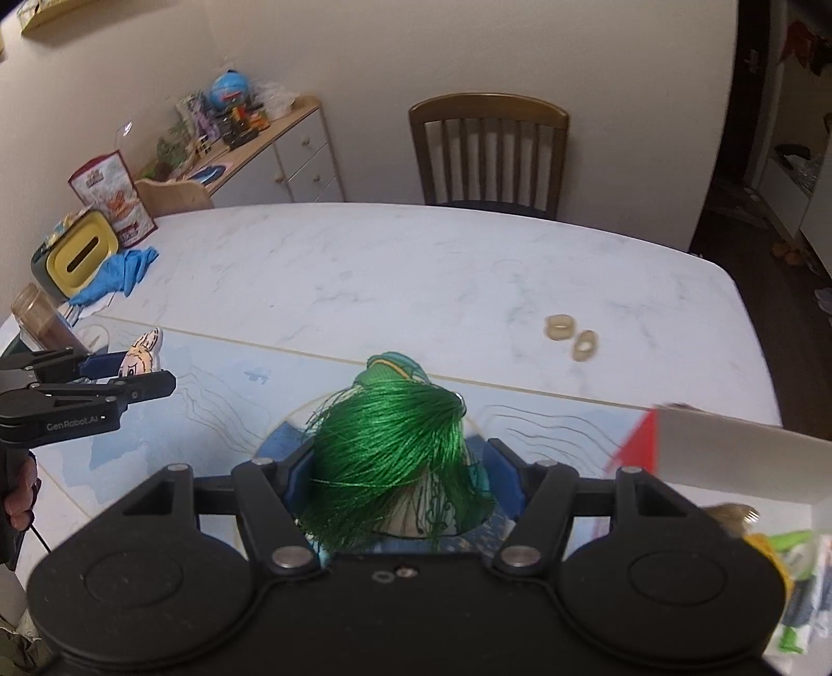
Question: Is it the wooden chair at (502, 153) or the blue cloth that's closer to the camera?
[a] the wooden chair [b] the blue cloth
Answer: b

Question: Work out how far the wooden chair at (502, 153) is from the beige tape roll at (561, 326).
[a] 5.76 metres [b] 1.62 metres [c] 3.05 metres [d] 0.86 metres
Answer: d

